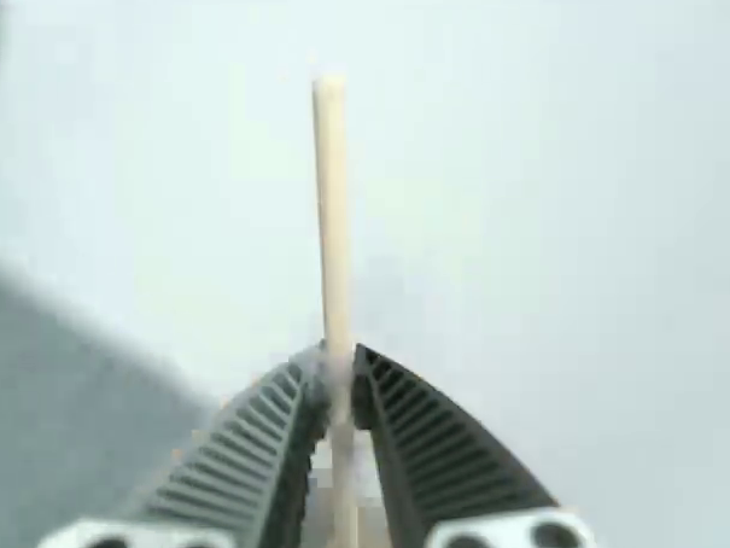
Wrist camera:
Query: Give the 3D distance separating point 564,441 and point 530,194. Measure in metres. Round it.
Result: 0.21 m.
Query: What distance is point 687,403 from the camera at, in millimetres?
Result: 417 mm.
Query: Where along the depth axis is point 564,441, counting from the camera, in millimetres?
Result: 442 mm.
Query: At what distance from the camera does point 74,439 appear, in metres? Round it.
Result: 0.41 m.
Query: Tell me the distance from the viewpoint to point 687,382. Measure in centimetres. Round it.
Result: 41 cm.
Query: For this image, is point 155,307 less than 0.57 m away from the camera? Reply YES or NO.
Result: YES.
